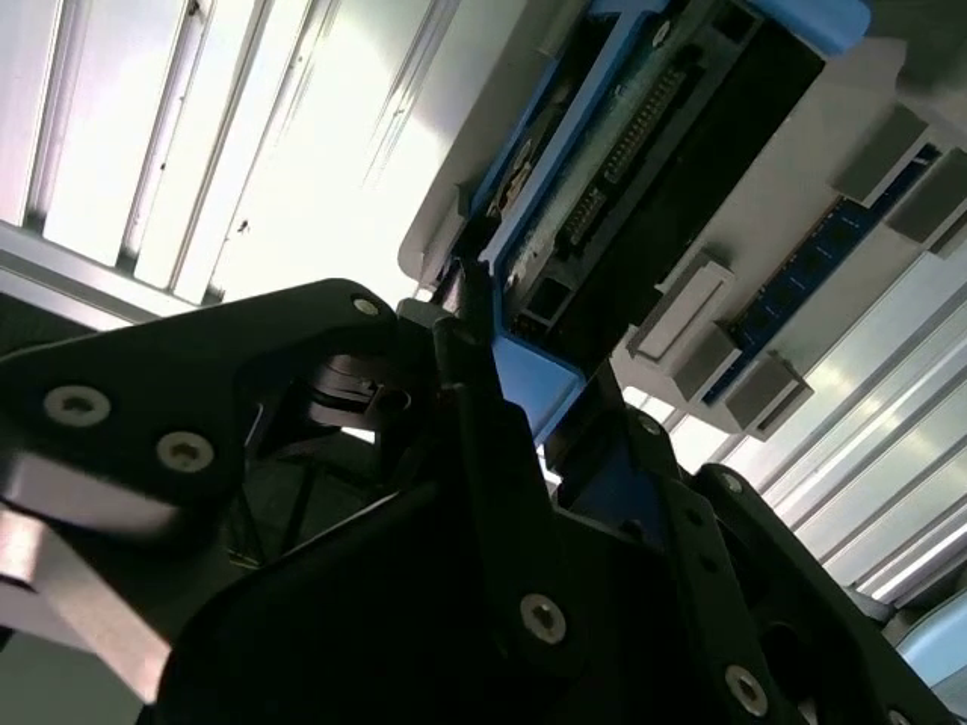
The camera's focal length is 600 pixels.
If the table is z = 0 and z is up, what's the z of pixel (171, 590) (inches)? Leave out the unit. 8.7
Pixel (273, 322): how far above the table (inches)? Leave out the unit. 7.1
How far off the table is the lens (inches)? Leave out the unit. 10.3
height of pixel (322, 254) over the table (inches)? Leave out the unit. 0.0
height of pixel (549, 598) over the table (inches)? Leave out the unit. 8.6
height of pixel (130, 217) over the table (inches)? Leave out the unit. 0.0
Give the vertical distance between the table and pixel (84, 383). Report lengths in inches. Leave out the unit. 8.0
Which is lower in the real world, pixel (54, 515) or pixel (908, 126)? pixel (908, 126)
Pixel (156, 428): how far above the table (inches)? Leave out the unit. 8.2
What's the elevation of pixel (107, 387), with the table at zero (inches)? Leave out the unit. 8.0
